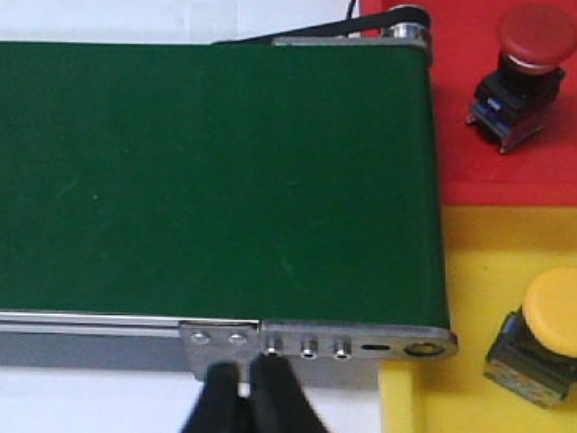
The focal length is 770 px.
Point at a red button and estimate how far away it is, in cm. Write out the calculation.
Position in the image: (537, 33)
Opposite edges: (505, 15), (570, 56)
Size in the image = √((570 − 505)² + (56 − 15)²) = 77 px
Real size ≈ 3.7 cm
Depth = focal length × real size ÷ size in the image = 770 × 3.7 ÷ 77 = 37.0 cm
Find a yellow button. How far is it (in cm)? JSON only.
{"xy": [571, 308], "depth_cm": 30.3}
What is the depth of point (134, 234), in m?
0.34
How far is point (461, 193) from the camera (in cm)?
38.4
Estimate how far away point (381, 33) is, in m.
0.40
